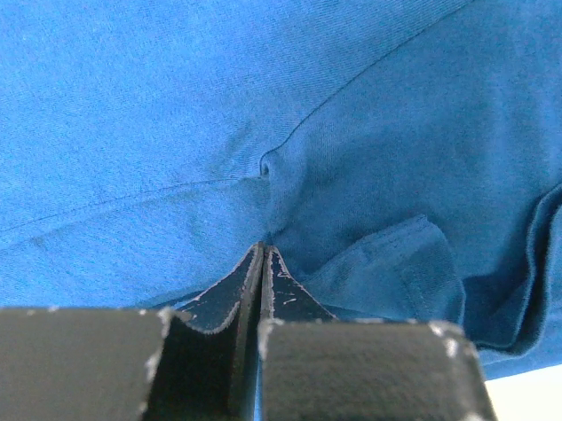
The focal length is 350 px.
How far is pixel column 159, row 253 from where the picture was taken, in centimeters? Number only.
15.6
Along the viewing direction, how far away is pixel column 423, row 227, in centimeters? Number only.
13.4
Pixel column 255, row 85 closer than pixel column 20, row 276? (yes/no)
Yes
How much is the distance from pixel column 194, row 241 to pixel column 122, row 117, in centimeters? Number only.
5.9
